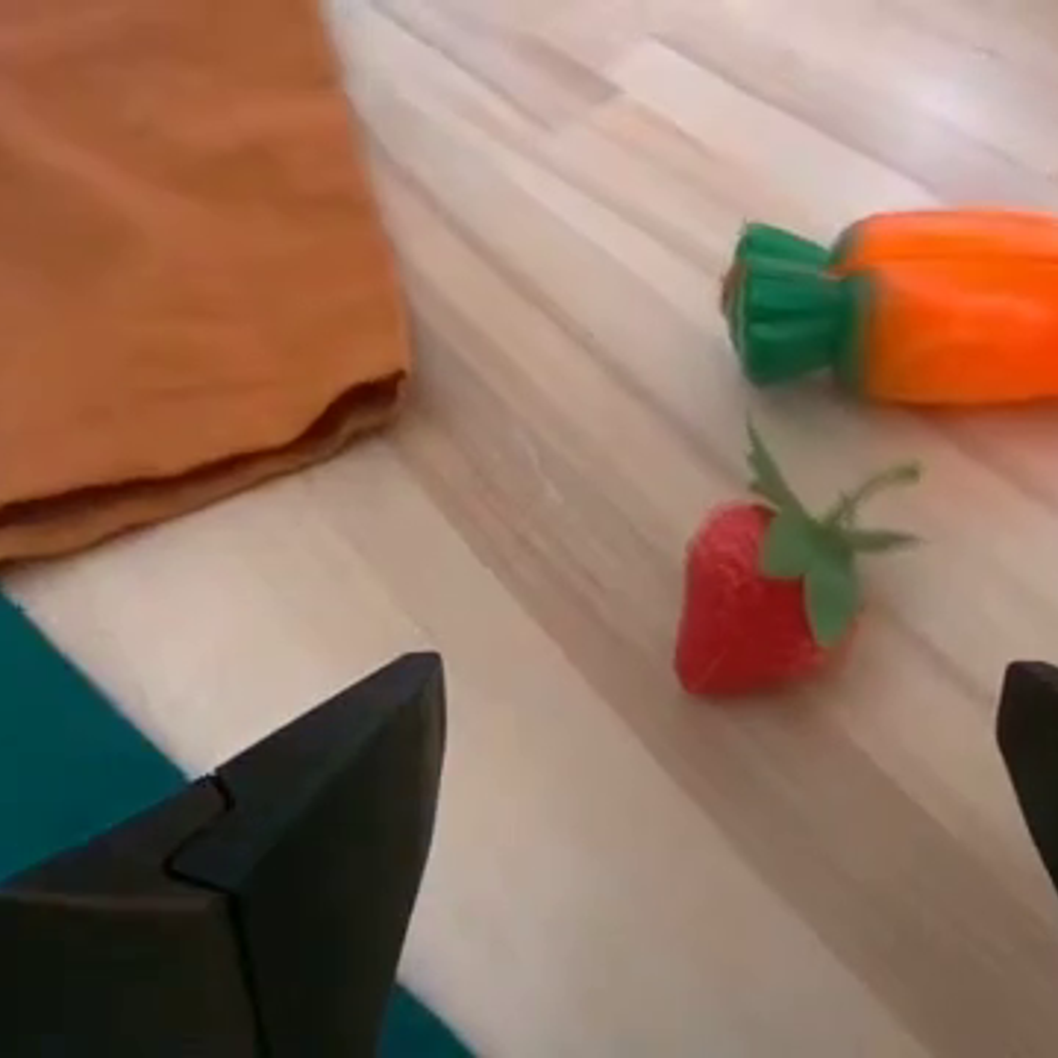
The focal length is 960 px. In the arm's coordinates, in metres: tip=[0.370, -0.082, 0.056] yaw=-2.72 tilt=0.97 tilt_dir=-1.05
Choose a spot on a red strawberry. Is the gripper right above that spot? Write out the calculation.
Red strawberry: pixel (762, 589)
Where the gripper would land: (741, 854)
Offset right in the image ≈ 0.007 m
Offset up in the image ≈ 0.034 m
Image right, in the arm's axes = (cos(yaw), sin(yaw)) = (cos(-2.72), sin(-2.72)) = (-0.912, -0.409)
Image up, in the arm's axes = (-sin(yaw), cos(yaw)) = (0.409, -0.912)
Move = offset right · image right + offset up · image up = 0.007 · (-0.912, -0.409) + 0.034 · (0.409, -0.912) = (0.008, -0.034) m
New position = tip + move = (0.370, -0.082) + (0.008, -0.034) = (0.378, -0.116) m
Distance to move = √(0.008² + (-0.034)²) = 0.035 m
Lined up (within 0.02 m)? 0.035 ≥ 0.02, so no
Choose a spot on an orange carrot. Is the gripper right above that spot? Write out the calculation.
Orange carrot: pixel (980, 304)
Where the gripper would land: (741, 854)
Offset right in the image ≈ 0.052 m
Offset up in the image ≈ 0.089 m
Image right, in the arm's axes = (cos(yaw), sin(yaw)) = (cos(-2.72), sin(-2.72)) = (-0.912, -0.409)
Image up, in the arm's axes = (-sin(yaw), cos(yaw)) = (0.409, -0.912)
Move = offset right · image right + offset up · image up = 0.052 · (-0.912, -0.409) + 0.089 · (0.409, -0.912) = (-0.011, -0.102) m
New position = tip + move = (0.370, -0.082) + (-0.011, -0.102) = (0.359, -0.184) m
Distance to move = √((-0.011)² + (-0.102)²) = 0.103 m
Lined up (within 0.02 m)? 0.103 ≥ 0.02, so no
